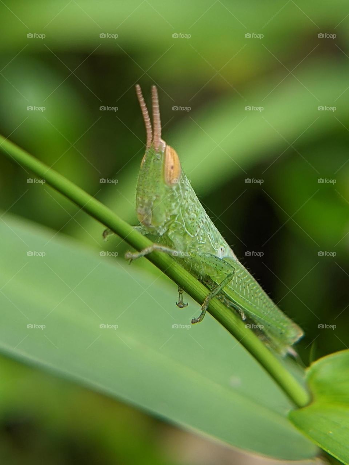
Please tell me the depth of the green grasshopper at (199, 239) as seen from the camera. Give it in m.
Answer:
0.052 m
